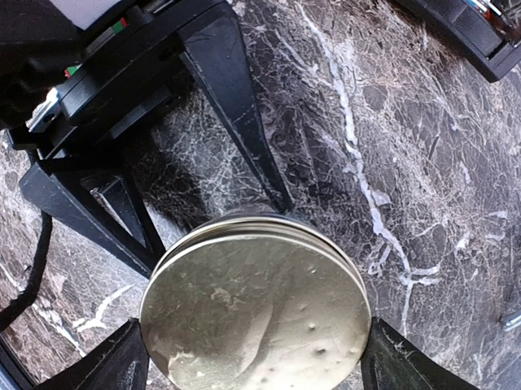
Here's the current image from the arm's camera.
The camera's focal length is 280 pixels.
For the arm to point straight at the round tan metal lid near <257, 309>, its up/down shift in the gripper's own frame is 0.018 metres up.
